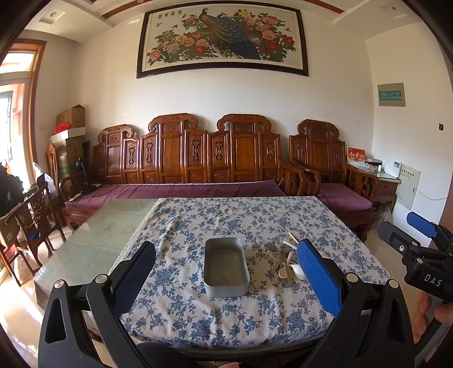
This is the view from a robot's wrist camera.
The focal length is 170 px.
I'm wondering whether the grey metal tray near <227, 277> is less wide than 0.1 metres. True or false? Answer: false
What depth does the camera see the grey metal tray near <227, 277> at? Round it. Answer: 48 centimetres
